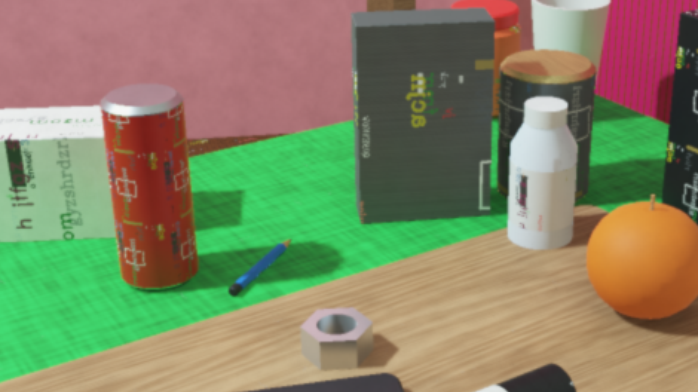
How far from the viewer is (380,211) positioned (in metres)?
0.890

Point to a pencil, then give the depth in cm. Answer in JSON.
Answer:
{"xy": [259, 268], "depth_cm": 82.1}

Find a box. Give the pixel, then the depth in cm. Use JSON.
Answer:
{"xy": [422, 113], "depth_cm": 86.0}

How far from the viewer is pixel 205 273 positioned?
0.829 m

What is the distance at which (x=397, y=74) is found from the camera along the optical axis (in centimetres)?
84.6

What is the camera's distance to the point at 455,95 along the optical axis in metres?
0.857

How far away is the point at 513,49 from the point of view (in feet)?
3.498

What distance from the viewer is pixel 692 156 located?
85.3cm

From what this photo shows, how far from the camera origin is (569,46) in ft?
3.391
